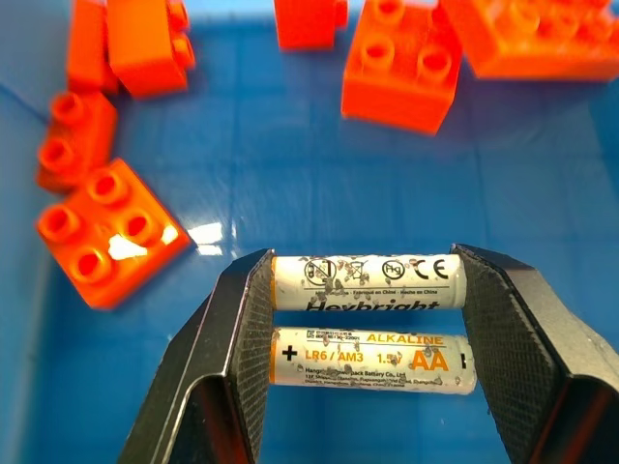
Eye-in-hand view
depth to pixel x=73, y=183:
110mm
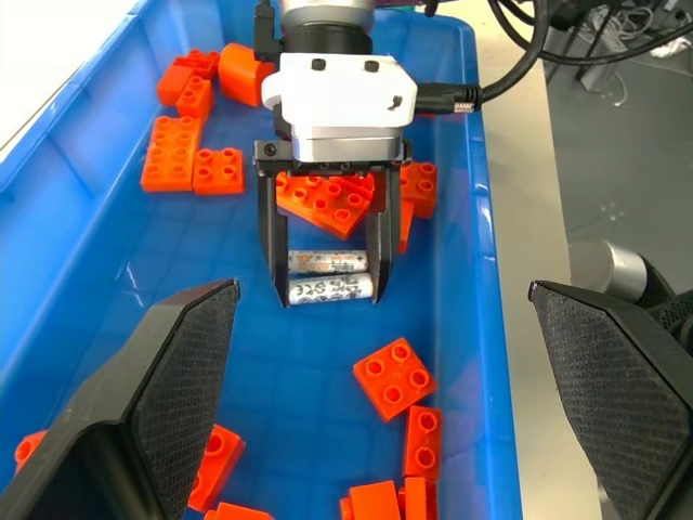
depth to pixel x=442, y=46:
310mm
